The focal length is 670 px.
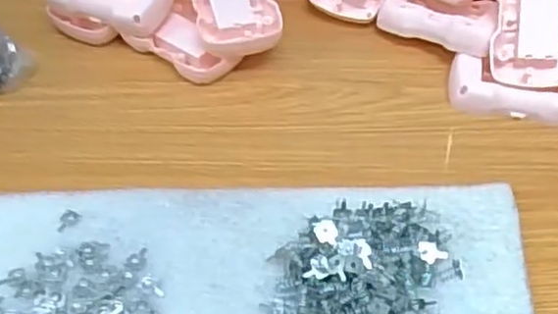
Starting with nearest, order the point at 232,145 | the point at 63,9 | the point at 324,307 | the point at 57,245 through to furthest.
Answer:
the point at 324,307 < the point at 57,245 < the point at 232,145 < the point at 63,9

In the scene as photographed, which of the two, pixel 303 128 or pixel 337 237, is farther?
pixel 303 128

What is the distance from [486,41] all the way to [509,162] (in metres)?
0.081

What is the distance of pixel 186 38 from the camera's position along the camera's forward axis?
45.8 cm

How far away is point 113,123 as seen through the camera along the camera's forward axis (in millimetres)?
430

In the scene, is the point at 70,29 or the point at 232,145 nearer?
the point at 232,145

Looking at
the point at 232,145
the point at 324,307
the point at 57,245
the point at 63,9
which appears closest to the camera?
the point at 324,307

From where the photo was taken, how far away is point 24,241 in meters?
0.359

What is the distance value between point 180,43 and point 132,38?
3.7 cm

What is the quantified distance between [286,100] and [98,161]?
0.412 feet

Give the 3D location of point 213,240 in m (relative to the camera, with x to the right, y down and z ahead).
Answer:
(-0.035, 0.045, 0.359)

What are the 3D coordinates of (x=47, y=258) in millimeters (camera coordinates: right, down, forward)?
(-122, 54, 353)

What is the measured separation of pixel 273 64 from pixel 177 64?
65 mm

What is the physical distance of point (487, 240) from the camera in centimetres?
35.4

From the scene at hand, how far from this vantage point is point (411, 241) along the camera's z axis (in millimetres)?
343

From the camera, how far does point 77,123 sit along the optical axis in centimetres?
42.8

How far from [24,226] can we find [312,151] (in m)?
0.171

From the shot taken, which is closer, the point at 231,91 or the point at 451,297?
the point at 451,297

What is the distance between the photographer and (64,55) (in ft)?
1.552

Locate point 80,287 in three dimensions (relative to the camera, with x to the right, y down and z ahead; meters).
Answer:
(-0.101, 0.066, 0.342)

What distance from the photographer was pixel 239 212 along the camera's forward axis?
1.213ft

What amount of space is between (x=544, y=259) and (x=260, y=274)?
0.154 metres

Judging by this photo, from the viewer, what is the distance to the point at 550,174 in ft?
1.296
